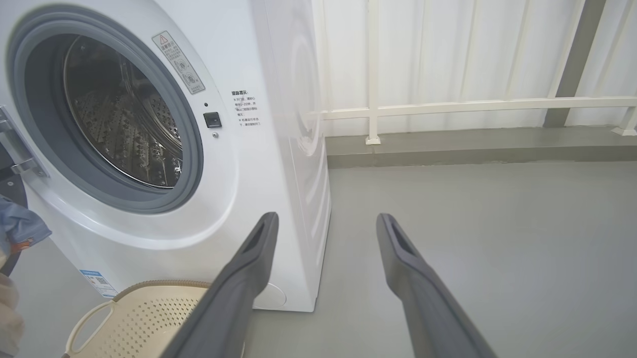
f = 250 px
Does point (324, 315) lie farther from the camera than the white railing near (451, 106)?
No.

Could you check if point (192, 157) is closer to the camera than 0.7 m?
Yes.

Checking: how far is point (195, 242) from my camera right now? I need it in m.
0.474 m or so.

